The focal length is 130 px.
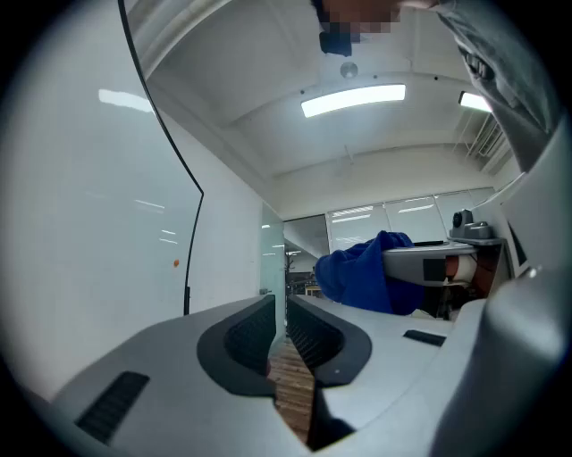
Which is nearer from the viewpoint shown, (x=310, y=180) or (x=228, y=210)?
(x=228, y=210)

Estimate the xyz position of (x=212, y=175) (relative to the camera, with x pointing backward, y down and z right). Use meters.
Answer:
(-1.492, -0.653, -0.890)

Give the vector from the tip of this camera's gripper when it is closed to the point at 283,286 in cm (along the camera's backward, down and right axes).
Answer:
(-245.1, 112.8, -1.8)

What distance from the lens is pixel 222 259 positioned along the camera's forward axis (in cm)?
142.3

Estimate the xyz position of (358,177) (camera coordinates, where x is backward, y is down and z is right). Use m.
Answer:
(-2.501, -1.062, 1.551)

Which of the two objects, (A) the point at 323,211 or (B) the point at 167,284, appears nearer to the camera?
(B) the point at 167,284

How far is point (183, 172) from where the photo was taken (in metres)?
0.591

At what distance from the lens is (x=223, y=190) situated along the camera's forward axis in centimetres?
165.4

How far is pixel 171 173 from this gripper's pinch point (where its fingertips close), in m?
0.718

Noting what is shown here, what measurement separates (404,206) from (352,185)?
112.8cm

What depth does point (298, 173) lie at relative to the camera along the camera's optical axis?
9.816 feet

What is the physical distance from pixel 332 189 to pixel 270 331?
2.896 m

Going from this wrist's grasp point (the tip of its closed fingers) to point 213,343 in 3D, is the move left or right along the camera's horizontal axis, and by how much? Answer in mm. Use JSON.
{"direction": "left", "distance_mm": 39}

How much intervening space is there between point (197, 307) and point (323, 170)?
10.410ft

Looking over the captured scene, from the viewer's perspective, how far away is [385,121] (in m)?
1.701

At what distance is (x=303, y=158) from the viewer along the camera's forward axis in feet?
8.564

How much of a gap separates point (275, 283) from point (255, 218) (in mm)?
1213

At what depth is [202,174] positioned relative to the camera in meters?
1.351

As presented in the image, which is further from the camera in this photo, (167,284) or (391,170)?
(391,170)

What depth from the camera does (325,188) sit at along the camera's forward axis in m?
2.713

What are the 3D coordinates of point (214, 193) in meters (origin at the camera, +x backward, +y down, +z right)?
(-1.495, -0.421, -0.835)

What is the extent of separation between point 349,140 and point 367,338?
9.903ft

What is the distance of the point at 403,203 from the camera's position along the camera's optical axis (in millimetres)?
2108

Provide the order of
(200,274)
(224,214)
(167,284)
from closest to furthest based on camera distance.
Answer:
(167,284) < (200,274) < (224,214)

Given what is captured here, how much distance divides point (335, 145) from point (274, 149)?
1.196 m

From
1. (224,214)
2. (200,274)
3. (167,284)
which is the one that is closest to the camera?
(167,284)

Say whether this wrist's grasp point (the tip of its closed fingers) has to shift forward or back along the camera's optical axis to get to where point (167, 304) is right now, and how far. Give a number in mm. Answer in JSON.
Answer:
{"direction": "forward", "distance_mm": 332}
